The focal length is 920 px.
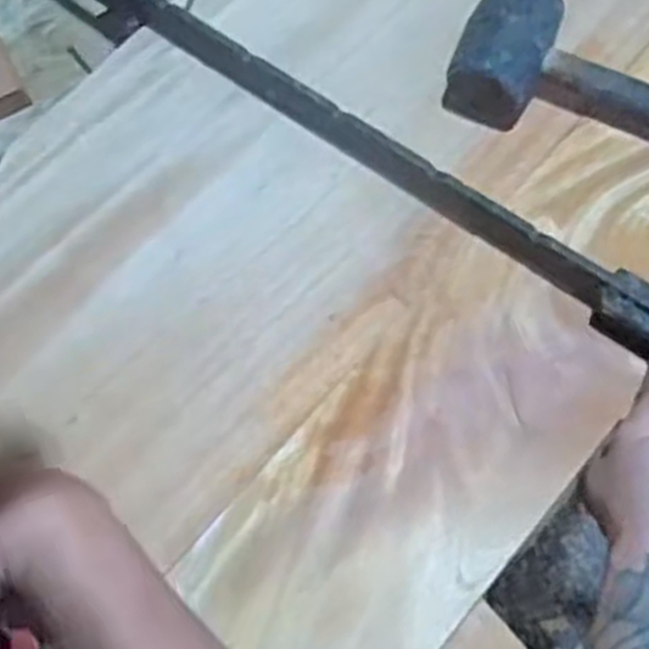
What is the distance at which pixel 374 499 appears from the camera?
0.576 m

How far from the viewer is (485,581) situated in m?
0.550

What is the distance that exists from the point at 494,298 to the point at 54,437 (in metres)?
0.292

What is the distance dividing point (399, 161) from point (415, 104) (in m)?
0.069

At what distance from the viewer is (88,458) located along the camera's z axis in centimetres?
60.9

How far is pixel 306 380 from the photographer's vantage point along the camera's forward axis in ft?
1.995

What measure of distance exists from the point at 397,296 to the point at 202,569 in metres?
0.205

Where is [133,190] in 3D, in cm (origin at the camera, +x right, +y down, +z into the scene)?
(-13.2, -9.6, 68.1)

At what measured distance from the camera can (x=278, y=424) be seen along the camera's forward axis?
1.972 feet

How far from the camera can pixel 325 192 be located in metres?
0.655

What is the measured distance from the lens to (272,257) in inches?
25.39

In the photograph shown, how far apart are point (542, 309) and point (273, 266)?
0.186 meters

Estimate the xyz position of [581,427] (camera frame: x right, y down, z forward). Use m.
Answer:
(0.161, 0.065, 0.564)

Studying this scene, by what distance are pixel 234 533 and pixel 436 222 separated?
238mm

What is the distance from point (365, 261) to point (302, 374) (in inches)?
3.47

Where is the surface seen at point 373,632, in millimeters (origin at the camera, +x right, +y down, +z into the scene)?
(31, 177, 549)

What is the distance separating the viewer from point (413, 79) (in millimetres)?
667

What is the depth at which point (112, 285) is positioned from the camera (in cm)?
65.7
